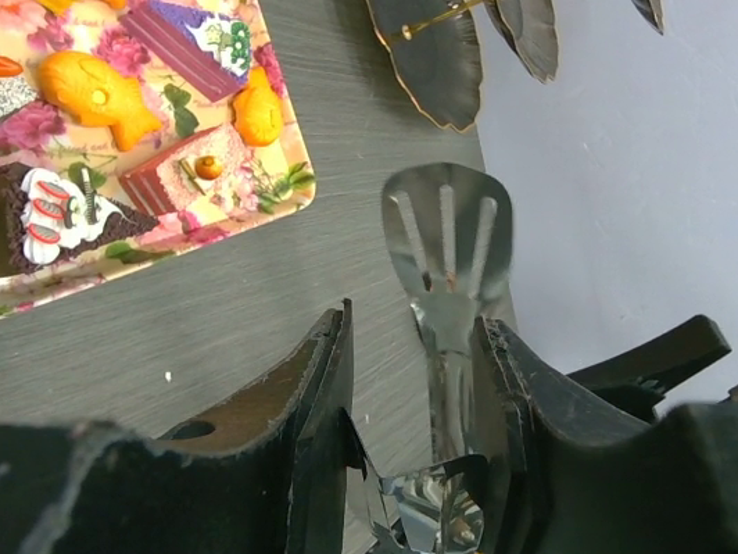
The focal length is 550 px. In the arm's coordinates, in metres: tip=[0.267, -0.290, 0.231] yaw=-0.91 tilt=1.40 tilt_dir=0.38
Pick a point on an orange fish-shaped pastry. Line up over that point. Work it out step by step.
Orange fish-shaped pastry: pixel (79, 84)
Spot straight below the gripper: (37, 389)
Error right in the picture ≈ -0.029 m (measured parallel to the ground, though from here the point appears right of the landing spot)
Error up in the picture ≈ 0.144 m
Picture right, in the arm's axes = (cos(yaw), sin(yaw)) = (cos(-0.91), sin(-0.91)) = (0.614, -0.790)
Picture up, in the arm's axes = (-sin(yaw), cos(yaw)) = (0.790, 0.614)
Move = error right × picture right + error up × picture up = -0.029 × (0.614, -0.790) + 0.144 × (0.790, 0.614) = (0.096, 0.111) m
New position = tip + move = (0.267, -0.290) + (0.096, 0.111) = (0.363, -0.179) m
Distance to move = √(0.096² + 0.111²) = 0.147 m
Lined up before the move (within 0.02 m)? 0.147 ≥ 0.02, so no
